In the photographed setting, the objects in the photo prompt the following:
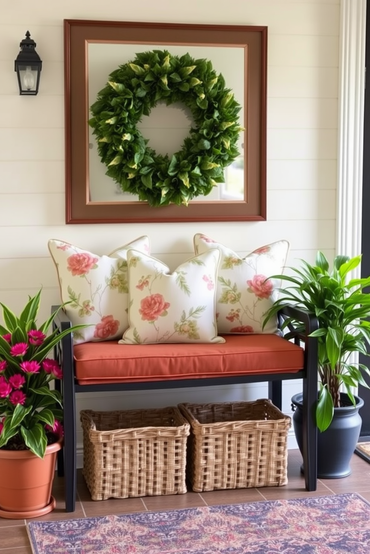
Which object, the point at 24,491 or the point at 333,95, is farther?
the point at 333,95

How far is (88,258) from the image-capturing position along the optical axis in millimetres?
3361

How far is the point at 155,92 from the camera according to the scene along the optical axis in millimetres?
3521

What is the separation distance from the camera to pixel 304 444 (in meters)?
3.26

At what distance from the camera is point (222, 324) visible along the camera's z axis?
11.5ft

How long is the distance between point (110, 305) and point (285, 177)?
3.81 feet

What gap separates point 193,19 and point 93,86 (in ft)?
1.97

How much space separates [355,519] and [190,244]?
5.05ft

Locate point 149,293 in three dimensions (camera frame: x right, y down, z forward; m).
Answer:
(-0.16, 0.08, 3.28)

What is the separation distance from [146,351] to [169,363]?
0.38ft

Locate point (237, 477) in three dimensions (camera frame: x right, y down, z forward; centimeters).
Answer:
(23, 90, 328)

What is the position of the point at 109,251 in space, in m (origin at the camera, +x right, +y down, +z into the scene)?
(-0.38, -0.13, 3.65)

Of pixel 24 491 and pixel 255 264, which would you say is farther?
pixel 255 264

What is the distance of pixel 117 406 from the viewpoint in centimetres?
371

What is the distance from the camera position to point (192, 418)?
331 centimetres

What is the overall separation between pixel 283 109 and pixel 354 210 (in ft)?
2.13

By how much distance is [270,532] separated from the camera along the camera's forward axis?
9.27ft

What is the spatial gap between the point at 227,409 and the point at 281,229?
3.20 feet

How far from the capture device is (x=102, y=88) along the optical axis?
3.54 meters

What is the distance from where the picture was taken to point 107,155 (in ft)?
11.5
